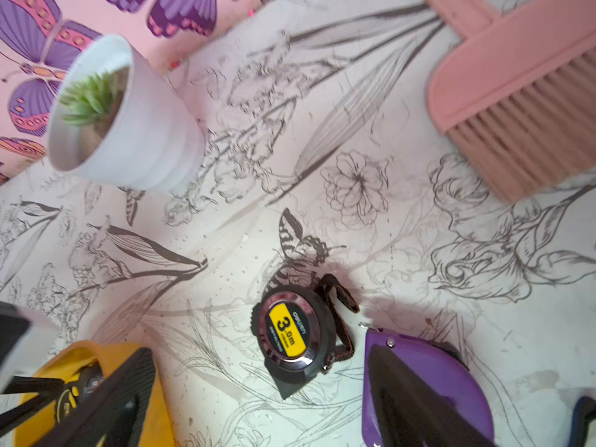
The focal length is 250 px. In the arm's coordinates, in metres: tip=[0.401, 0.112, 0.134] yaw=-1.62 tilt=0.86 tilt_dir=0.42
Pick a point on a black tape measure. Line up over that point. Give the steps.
Black tape measure: at (298, 325)
Going straight down, the gripper lands at: (321, 334)
Error right in the image ~ -0.016 m
Error up in the image ~ 0.004 m
Image right, in the arm's axes = (cos(yaw), sin(yaw)) = (cos(-1.62), sin(-1.62)) = (-0.049, -0.999)
Image up, in the arm's axes = (-sin(yaw), cos(yaw)) = (0.999, -0.049)
Move = error right * image right + error up * image up = -0.016 * (-0.049, -0.999) + 0.004 * (0.999, -0.049) = (0.005, 0.016) m
Target = tip + move = (0.401, 0.112) + (0.005, 0.016) = (0.406, 0.128) m
Distance to move = sqrt(0.005**2 + 0.016**2) = 0.017 m
Lined up already (within 0.02 m)? 0.017 < 0.02, so yes
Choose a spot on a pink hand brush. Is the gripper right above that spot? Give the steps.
Pink hand brush: at (526, 90)
Going straight down, the gripper lands at: (321, 334)
Error right in the image ~ 0.140 m
Error up in the image ~ 0.147 m
Image right, in the arm's axes = (cos(yaw), sin(yaw)) = (cos(-1.62), sin(-1.62)) = (-0.049, -0.999)
Image up, in the arm's axes = (-sin(yaw), cos(yaw)) = (0.999, -0.049)
Move = error right * image right + error up * image up = 0.140 * (-0.049, -0.999) + 0.147 * (0.999, -0.049) = (0.140, -0.147) m
Target = tip + move = (0.401, 0.112) + (0.140, -0.147) = (0.541, -0.035) m
Distance to move = sqrt(0.140**2 + (-0.147)**2) = 0.203 m
Lined up (within 0.02 m)? 0.203 >= 0.02, so no
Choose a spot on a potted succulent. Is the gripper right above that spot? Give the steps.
Potted succulent: at (126, 137)
Going straight down, the gripper lands at: (321, 334)
Error right in the image ~ -0.135 m
Error up in the image ~ 0.139 m
Image right, in the arm's axes = (cos(yaw), sin(yaw)) = (cos(-1.62), sin(-1.62)) = (-0.049, -0.999)
Image up, in the arm's axes = (-sin(yaw), cos(yaw)) = (0.999, -0.049)
Move = error right * image right + error up * image up = -0.135 * (-0.049, -0.999) + 0.139 * (0.999, -0.049) = (0.145, 0.128) m
Target = tip + move = (0.401, 0.112) + (0.145, 0.128) = (0.546, 0.240) m
Distance to move = sqrt(0.145**2 + 0.128**2) = 0.193 m
Lined up (within 0.02 m)? 0.193 >= 0.02, so no
